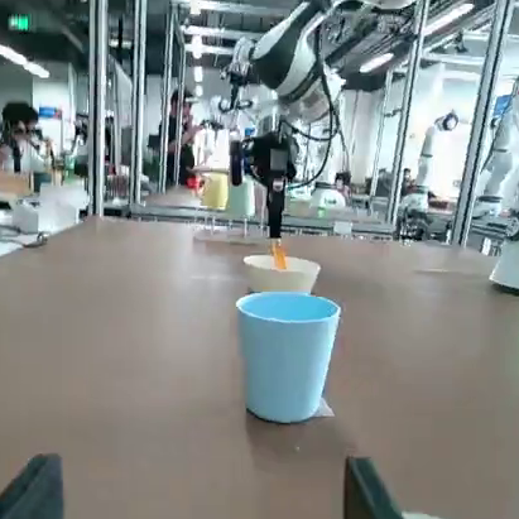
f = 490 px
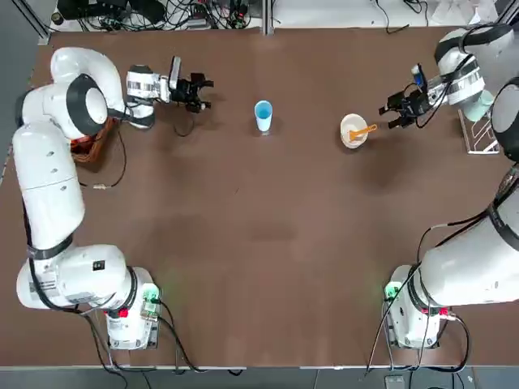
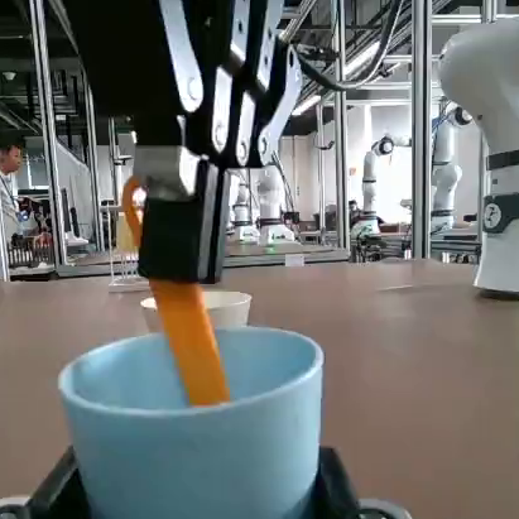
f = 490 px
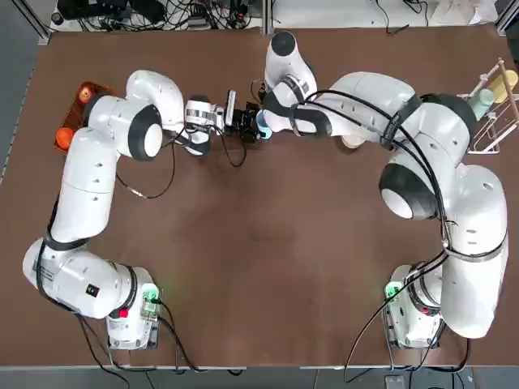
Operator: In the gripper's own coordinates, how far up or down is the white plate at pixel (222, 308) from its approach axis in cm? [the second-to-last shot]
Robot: The vertical component of the white plate at pixel (222, 308)'s offset from the gripper axis, in the wrist image, is 0.4cm up.
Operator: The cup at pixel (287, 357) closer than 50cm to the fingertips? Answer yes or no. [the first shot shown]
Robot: yes
